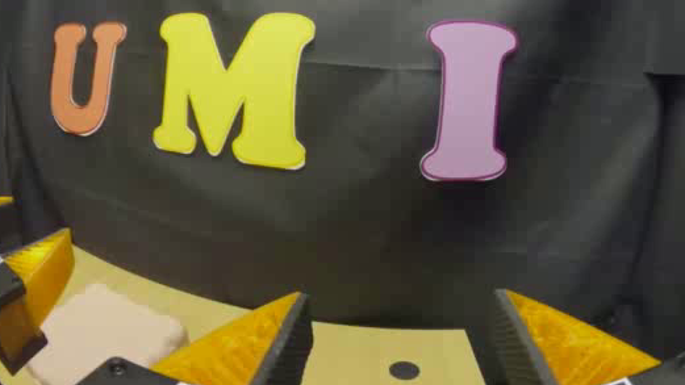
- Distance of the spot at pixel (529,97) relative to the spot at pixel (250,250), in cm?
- About 63.7 cm, straight-line.
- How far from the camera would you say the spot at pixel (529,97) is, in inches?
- It's about 28.1 in away.
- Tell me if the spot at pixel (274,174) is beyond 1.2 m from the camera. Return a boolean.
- False
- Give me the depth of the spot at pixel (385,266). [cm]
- It's 82.5 cm away.
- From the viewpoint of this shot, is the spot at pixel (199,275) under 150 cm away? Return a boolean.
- True
